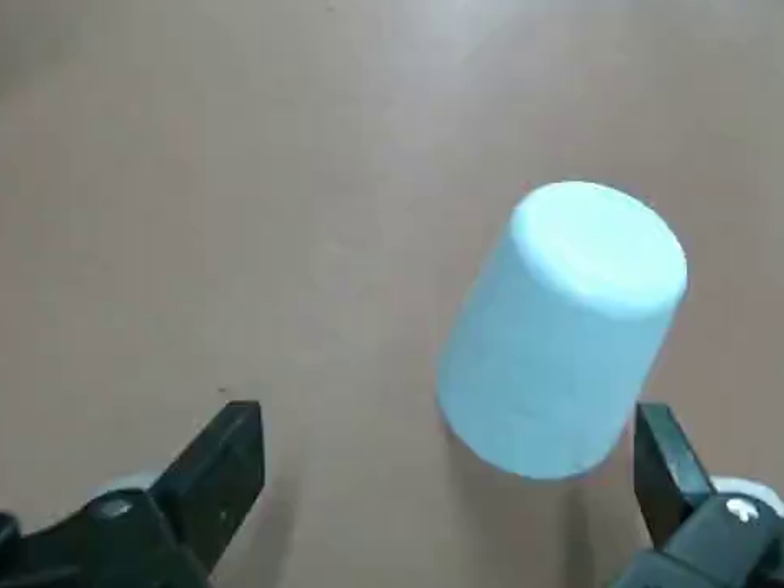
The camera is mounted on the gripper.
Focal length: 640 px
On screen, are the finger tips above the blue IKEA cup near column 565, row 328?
No.
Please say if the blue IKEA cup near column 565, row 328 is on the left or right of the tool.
I'd say right.
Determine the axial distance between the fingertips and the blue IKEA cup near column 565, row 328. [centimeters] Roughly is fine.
Something like 3 centimeters.
